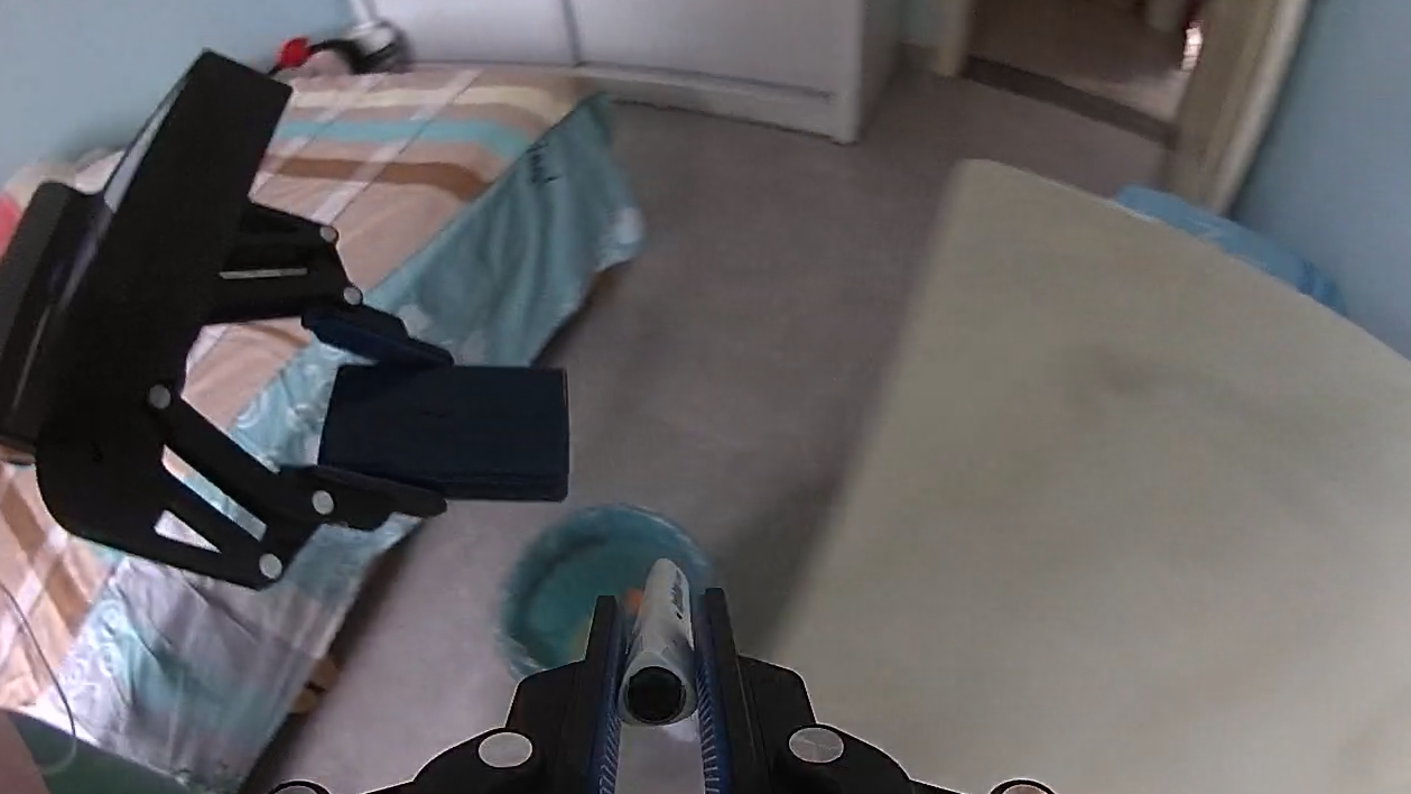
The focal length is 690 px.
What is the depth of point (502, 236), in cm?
102.1
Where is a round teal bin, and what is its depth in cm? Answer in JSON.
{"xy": [603, 548], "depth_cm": 86.0}
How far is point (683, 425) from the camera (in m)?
1.206
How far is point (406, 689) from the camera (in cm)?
99.9
